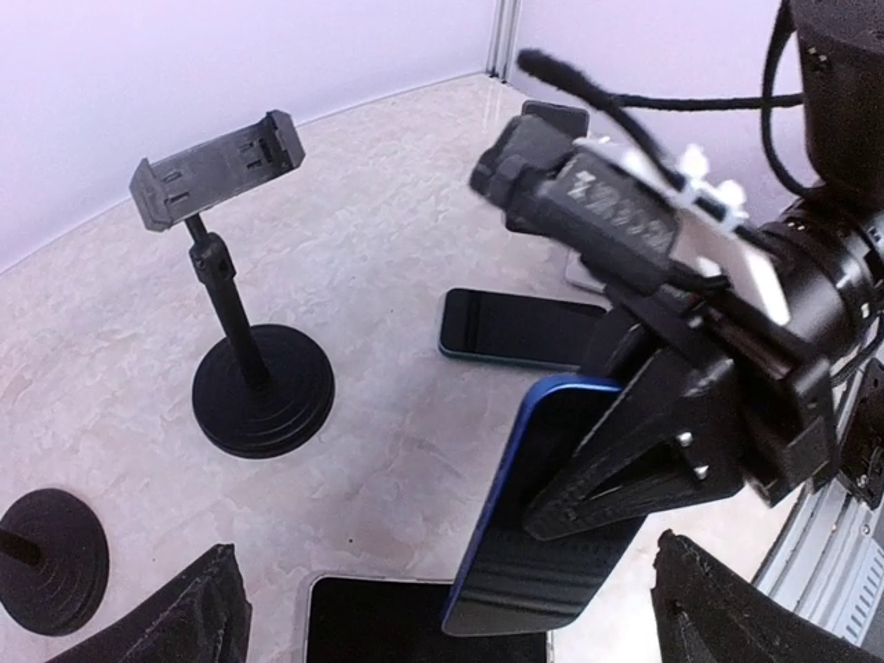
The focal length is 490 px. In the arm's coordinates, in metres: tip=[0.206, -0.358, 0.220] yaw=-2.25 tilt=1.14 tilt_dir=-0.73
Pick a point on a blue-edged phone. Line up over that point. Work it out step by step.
Blue-edged phone: pixel (520, 583)
Going straight down, the gripper lands at: (414, 632)
Gap right in the picture ≈ 0.040 m
Gap up in the picture ≈ 0.014 m
Picture right, in the arm's axes = (cos(yaw), sin(yaw)) = (cos(-2.25), sin(-2.25)) = (-0.628, -0.778)
Picture up, in the arm's axes = (-sin(yaw), cos(yaw)) = (0.778, -0.628)
Move = gap right · picture right + gap up · picture up = 0.040 · (-0.628, -0.778) + 0.014 · (0.778, -0.628) = (-0.014, -0.040) m
Target = tip + move = (0.206, -0.358) + (-0.014, -0.040) = (0.192, -0.398) m
Distance to move = √((-0.014)² + (-0.040)²) = 0.042 m
Already lined up (within 0.02 m)? 0.042 ≥ 0.02, so no
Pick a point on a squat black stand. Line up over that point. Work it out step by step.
Squat black stand: pixel (53, 544)
Going straight down, the gripper lands at: (414, 632)
Gap right in the picture ≈ -0.258 m
Gap up in the picture ≈ 0.019 m
Picture right, in the arm's axes = (cos(yaw), sin(yaw)) = (cos(-2.25), sin(-2.25)) = (-0.628, -0.778)
Picture up, in the arm's axes = (-sin(yaw), cos(yaw)) = (0.778, -0.628)
Move = gap right · picture right + gap up · picture up = -0.258 · (-0.628, -0.778) + 0.019 · (0.778, -0.628) = (0.177, 0.189) m
Target = tip + move = (0.206, -0.358) + (0.177, 0.189) = (0.383, -0.169) m
Distance to move = √(0.177² + 0.189²) = 0.259 m
Already lined up (within 0.02 m)? 0.259 ≥ 0.02, so no
